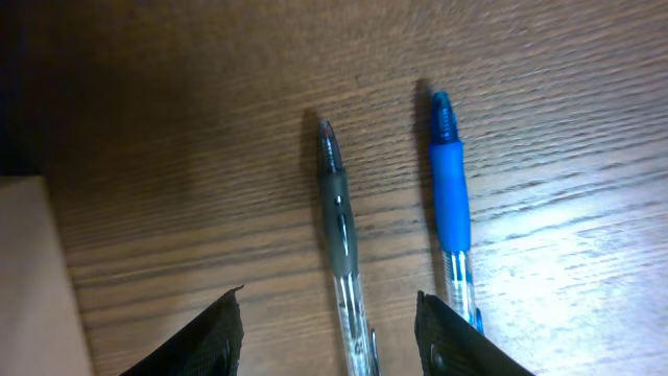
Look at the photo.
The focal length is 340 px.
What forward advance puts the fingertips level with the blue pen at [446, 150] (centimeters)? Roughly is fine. 4
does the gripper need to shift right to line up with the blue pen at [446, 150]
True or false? true
